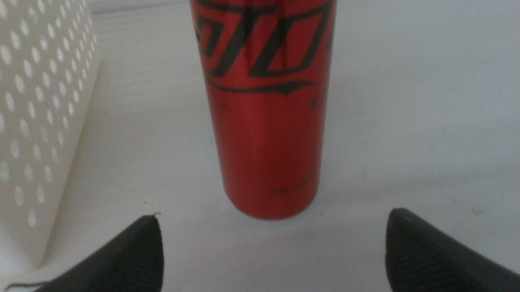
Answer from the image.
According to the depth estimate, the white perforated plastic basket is 22.6cm from the camera.
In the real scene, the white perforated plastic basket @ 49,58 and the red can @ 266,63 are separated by 16.2cm, point to point.
